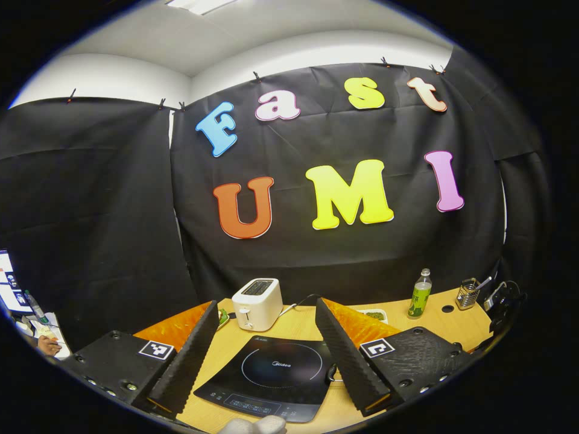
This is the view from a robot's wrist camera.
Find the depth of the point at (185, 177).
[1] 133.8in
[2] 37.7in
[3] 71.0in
2
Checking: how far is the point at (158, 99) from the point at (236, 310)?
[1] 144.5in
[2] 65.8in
2
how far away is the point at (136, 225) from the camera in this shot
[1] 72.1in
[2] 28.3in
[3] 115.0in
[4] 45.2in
2
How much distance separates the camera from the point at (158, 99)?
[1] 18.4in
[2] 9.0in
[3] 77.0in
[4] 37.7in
4
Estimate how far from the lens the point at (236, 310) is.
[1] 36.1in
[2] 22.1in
2
